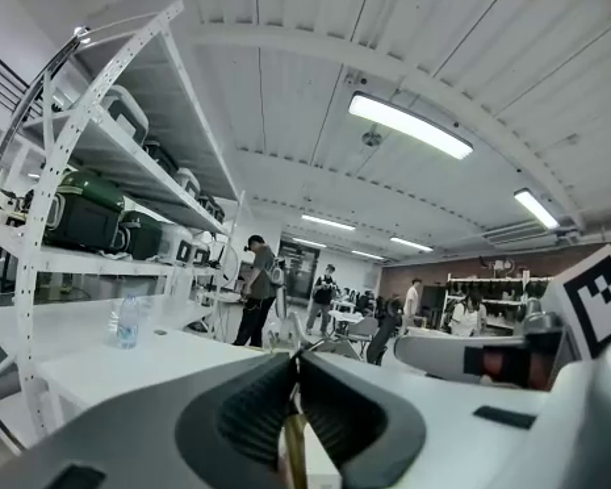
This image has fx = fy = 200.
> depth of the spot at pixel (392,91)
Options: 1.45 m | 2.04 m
1.45 m
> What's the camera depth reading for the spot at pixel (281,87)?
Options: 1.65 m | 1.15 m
1.65 m
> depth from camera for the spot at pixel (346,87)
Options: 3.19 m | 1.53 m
1.53 m
